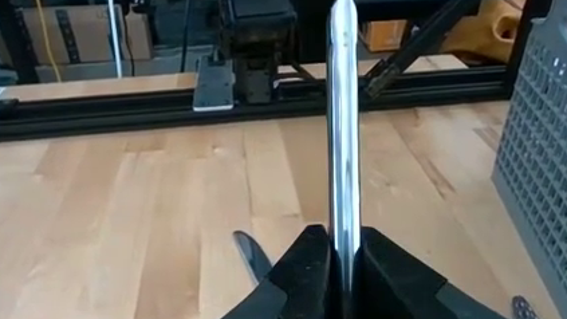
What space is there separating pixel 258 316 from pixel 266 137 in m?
0.47

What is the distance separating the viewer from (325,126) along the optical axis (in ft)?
1.78

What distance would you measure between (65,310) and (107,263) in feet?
0.16

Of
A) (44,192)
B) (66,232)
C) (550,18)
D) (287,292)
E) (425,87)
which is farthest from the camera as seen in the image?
(425,87)

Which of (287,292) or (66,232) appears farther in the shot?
(66,232)

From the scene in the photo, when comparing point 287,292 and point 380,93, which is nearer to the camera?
point 287,292

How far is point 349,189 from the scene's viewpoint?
0.310 ft

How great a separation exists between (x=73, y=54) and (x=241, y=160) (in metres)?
2.74

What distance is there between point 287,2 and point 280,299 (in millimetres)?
468

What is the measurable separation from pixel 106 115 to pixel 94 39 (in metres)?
2.55

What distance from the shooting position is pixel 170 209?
0.42m

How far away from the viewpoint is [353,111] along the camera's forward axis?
0.10 meters

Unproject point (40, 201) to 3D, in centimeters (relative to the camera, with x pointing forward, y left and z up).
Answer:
(43.1, 24.2, -4.2)

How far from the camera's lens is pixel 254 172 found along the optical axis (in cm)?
46.5

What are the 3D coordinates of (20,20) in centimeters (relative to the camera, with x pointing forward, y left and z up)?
(196.3, 118.4, 62.4)

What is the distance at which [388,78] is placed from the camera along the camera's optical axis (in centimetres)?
55.5

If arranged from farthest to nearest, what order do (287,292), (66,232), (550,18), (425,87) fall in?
(425,87) → (66,232) → (550,18) → (287,292)

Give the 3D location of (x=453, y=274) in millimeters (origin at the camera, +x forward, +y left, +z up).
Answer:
(342, -136, -92)

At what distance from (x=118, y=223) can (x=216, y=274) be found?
0.12 meters

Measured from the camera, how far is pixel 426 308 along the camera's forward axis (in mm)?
63

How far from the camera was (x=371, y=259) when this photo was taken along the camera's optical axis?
82mm

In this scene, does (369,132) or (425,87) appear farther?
(425,87)

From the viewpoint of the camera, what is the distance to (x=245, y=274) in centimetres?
34.8
